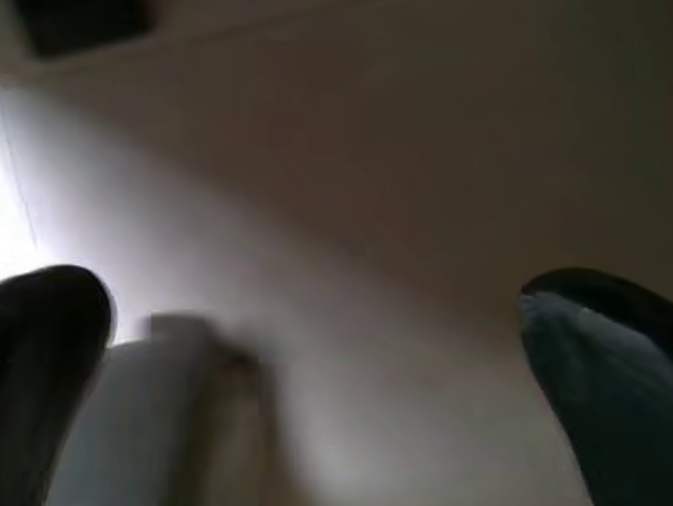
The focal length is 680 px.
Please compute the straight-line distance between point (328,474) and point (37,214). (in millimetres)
351
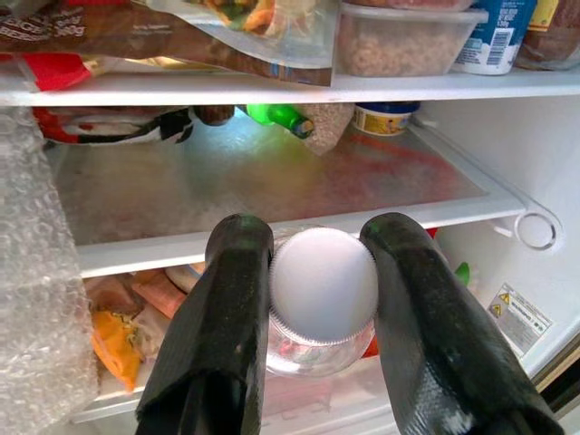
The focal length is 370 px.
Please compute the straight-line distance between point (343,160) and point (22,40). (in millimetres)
375
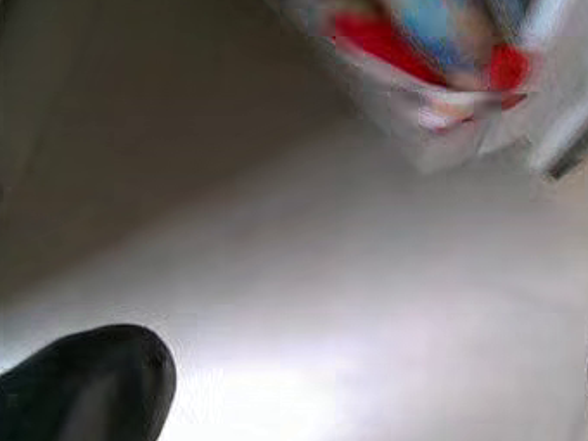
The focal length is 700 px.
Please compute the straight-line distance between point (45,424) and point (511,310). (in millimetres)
564
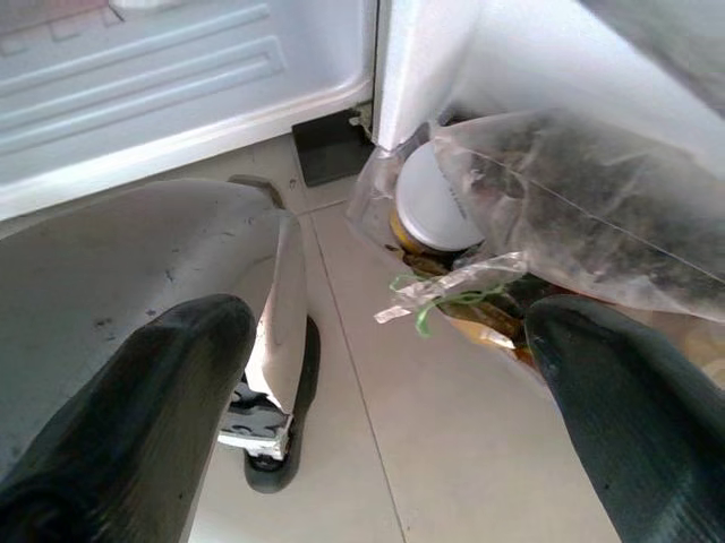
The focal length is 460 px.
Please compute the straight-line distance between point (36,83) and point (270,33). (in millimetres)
215
